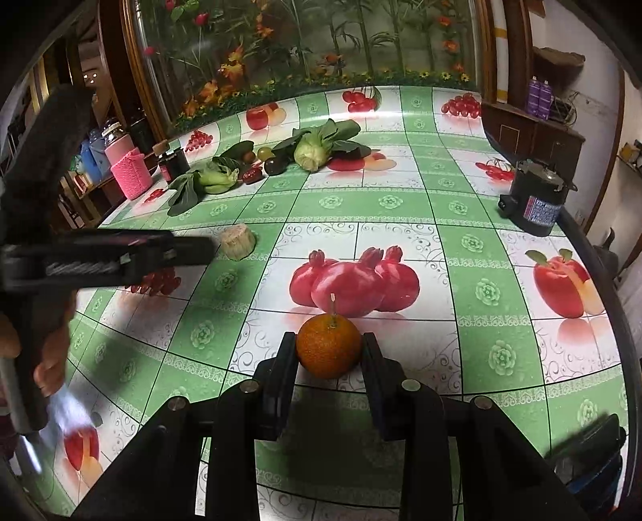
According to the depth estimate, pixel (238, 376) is 13.1 centimetres from the camera.
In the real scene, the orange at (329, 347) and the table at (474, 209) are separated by 19.9 centimetres, point to point.
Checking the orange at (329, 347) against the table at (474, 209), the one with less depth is the orange.
